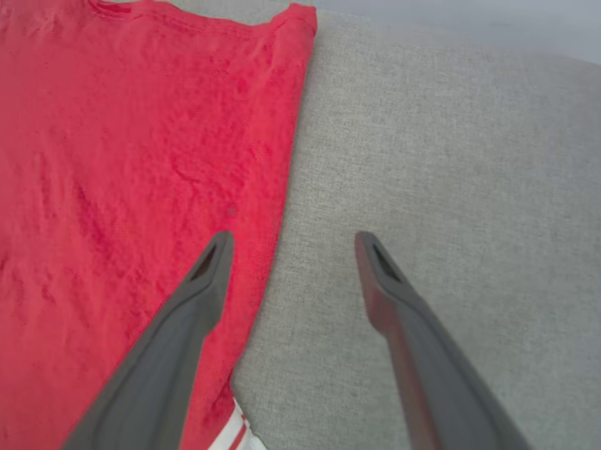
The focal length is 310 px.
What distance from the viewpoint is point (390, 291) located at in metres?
0.084

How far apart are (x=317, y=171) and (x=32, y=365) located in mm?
231

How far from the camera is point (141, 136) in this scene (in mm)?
217

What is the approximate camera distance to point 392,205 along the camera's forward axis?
0.211m

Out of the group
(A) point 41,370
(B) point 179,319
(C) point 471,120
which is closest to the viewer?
(B) point 179,319

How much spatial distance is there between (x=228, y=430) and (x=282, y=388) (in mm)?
41

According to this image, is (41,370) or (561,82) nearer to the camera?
(41,370)

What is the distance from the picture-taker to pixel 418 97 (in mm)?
231

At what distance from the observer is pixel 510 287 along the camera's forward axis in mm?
204

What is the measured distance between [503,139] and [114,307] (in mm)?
297

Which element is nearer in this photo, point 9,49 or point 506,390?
point 506,390

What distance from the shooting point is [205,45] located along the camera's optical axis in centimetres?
23.7

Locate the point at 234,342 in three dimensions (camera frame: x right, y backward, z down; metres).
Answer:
(-0.041, -0.189, 0.073)

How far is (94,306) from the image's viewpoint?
0.194 m

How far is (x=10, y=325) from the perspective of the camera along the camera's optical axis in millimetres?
192

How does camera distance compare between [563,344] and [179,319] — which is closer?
[179,319]

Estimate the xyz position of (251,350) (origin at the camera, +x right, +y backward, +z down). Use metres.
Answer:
(-0.031, -0.192, 0.079)

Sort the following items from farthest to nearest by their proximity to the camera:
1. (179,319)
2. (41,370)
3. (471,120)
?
(471,120)
(41,370)
(179,319)

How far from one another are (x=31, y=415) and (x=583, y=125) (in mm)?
446

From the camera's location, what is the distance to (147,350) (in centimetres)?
6.4

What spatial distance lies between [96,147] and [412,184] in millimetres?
229

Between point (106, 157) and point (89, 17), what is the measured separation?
0.454 feet

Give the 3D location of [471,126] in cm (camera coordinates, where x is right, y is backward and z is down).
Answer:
(12.6, -22.7, -7.3)
